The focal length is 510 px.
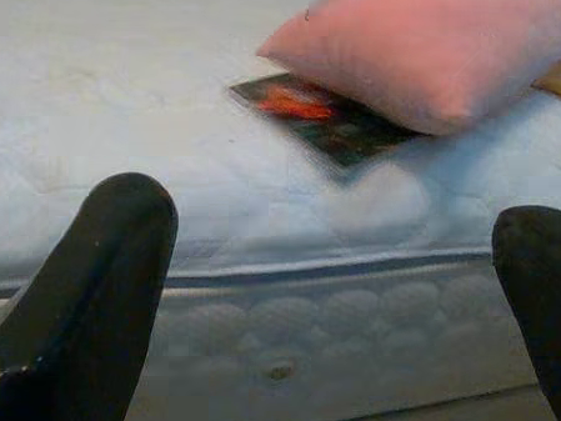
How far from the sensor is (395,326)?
21.19 inches

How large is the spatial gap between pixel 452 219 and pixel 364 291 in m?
0.113

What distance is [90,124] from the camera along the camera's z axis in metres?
0.519

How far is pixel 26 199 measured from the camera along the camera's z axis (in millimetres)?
434

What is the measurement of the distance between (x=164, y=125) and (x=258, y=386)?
11.21 inches

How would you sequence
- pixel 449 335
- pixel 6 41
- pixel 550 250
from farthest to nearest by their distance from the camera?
pixel 6 41, pixel 449 335, pixel 550 250

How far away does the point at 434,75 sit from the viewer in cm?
45.1

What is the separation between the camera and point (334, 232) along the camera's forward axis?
1.553 feet

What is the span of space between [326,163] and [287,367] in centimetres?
21.2

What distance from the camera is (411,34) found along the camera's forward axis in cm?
47.9

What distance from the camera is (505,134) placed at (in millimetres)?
574

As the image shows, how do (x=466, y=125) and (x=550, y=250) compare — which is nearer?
(x=550, y=250)

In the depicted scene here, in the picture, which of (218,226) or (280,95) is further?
(280,95)

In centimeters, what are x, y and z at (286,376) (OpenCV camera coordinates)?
(0.7, 17.0, 54.0)

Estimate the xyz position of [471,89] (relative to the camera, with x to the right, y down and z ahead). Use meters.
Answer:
(0.172, -0.108, 0.449)

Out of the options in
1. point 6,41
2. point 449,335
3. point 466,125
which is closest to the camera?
point 466,125

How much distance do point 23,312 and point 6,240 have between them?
1.313 ft

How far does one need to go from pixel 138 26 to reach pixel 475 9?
0.530 metres

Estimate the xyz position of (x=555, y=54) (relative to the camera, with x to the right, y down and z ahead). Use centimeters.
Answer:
(32.7, -18.5, 58.7)

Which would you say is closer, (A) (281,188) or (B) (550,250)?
(B) (550,250)

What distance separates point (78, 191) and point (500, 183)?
1.346ft

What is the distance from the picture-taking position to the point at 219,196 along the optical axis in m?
0.461

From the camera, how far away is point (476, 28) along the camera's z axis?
0.497 meters
